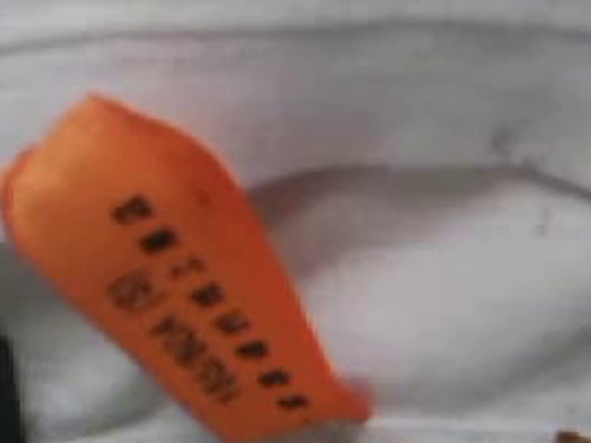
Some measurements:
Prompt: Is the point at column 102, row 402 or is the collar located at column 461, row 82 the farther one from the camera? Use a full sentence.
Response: Looking at the point at column 102, row 402 and the collar located at column 461, row 82, the one further back is the point at column 102, row 402.

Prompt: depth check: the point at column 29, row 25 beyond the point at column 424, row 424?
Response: No.

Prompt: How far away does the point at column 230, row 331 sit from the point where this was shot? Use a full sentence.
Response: In this image, the depth of the point at column 230, row 331 is roughly 110mm.

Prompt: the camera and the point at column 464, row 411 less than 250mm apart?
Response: Yes.

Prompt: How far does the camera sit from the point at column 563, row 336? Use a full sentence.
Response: Along the camera's viewing axis, the point at column 563, row 336 is 110mm out.

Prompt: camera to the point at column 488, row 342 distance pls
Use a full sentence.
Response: The point at column 488, row 342 has a depth from the camera of 110mm.

